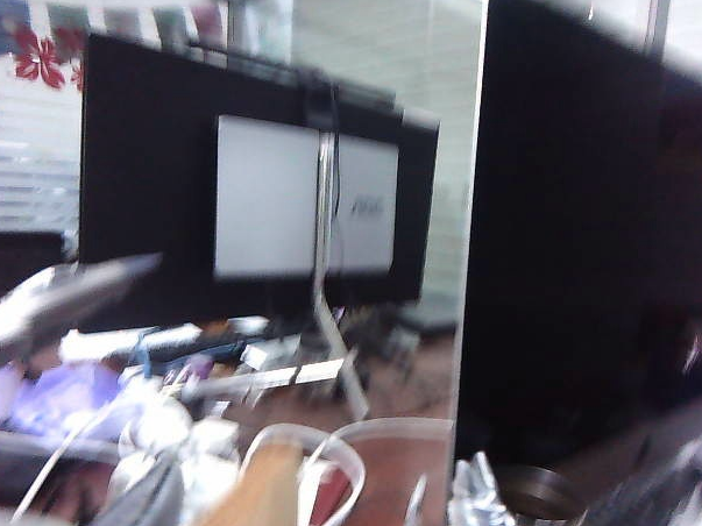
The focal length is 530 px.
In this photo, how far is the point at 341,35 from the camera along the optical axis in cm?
215.1

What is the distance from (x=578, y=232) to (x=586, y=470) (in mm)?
243

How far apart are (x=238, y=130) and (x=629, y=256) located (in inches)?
22.44

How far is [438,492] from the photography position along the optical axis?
0.68 meters

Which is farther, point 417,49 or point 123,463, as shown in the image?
point 417,49

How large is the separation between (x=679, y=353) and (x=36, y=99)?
7.677 ft

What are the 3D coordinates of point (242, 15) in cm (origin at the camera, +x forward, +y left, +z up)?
(245.9, 49.5, 113.3)

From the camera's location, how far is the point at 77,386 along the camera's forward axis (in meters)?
0.74

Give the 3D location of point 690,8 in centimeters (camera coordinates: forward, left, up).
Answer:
(110.7, -72.2, 54.1)

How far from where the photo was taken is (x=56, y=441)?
2.086 feet

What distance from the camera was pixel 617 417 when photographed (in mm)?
547

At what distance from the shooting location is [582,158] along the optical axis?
44.3 cm

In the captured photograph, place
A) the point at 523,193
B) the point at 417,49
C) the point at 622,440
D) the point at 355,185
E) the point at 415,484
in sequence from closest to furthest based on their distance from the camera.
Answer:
1. the point at 523,193
2. the point at 622,440
3. the point at 415,484
4. the point at 355,185
5. the point at 417,49

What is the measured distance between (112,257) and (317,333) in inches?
15.43

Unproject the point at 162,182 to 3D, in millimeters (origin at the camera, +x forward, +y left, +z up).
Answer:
(755, 265, 114)

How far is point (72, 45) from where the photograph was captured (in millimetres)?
2161

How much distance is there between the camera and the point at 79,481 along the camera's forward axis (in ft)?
1.93

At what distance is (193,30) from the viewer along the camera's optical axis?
2402 millimetres

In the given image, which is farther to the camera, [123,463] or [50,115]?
[50,115]

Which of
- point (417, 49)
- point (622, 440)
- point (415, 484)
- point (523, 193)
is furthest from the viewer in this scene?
point (417, 49)

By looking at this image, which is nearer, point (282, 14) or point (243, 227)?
point (243, 227)

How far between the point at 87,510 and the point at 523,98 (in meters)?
0.56

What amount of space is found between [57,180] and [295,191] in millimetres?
1743
